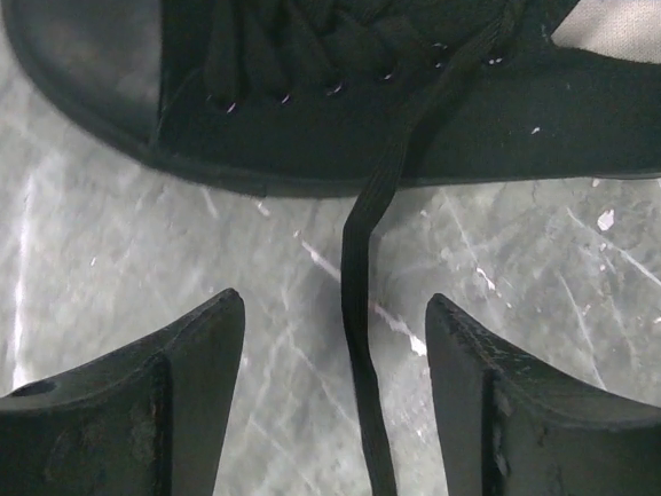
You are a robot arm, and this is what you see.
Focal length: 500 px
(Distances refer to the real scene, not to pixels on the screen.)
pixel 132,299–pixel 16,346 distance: 4.8 cm
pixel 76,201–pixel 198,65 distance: 8.2 cm
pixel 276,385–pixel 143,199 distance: 8.7 cm
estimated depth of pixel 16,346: 19.4 cm
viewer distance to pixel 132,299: 19.2 cm
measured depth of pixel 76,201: 19.0 cm
